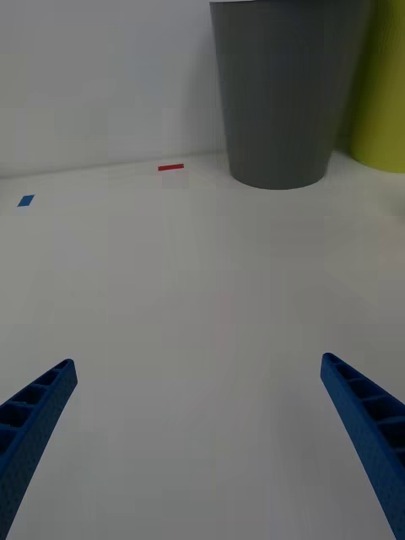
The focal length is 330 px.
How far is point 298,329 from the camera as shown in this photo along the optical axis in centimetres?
29.4

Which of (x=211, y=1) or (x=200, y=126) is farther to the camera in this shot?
(x=200, y=126)

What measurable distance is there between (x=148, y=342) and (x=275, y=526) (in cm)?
16.1

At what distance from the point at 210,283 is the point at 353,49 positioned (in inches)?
12.87

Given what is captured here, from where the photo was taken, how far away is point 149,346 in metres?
0.290

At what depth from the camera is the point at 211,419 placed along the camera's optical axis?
0.238 meters

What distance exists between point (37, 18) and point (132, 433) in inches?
21.96

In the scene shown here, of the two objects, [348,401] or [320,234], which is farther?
[320,234]

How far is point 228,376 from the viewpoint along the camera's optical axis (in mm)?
263

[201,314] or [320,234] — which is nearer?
[201,314]

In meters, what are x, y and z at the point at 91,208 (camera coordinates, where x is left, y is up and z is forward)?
(0.163, 0.094, 0.493)

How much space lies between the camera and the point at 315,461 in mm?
214

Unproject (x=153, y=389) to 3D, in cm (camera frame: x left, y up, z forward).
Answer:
(3.7, -9.2, 25.9)

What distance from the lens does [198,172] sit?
22.13 inches

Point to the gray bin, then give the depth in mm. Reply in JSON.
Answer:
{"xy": [286, 94], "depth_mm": 396}

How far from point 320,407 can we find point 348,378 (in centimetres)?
12.5

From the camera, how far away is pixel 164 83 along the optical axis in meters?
0.536

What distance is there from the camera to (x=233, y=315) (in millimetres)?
311
